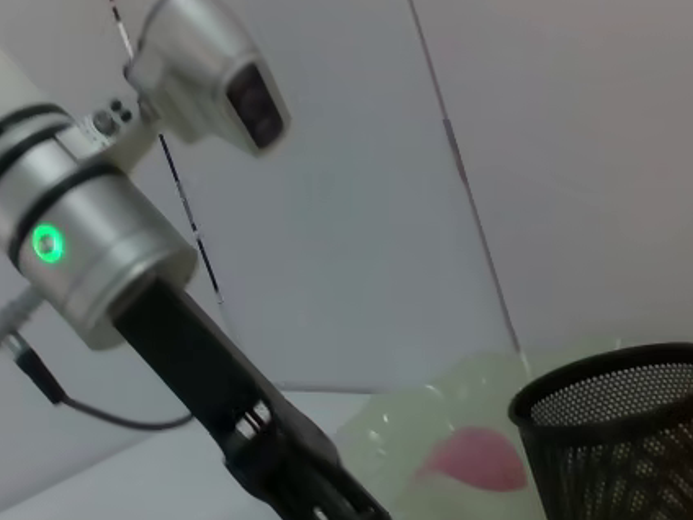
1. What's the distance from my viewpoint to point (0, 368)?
From the lens, point (0, 368) is about 90 centimeters away.
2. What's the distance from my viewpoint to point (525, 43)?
From the lens, point (525, 43) is about 63 centimeters away.
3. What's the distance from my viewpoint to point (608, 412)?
From the lens, point (608, 412) is about 42 centimeters away.
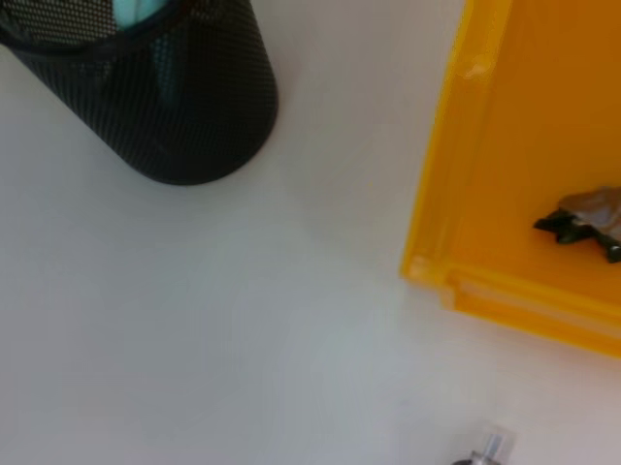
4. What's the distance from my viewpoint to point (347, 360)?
From the lens, point (347, 360) is about 23 centimeters away.
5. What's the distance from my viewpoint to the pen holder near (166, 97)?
From the lens, the pen holder near (166, 97) is about 20 centimeters away.
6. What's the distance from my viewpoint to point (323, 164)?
From the lens, point (323, 164) is about 26 centimeters away.
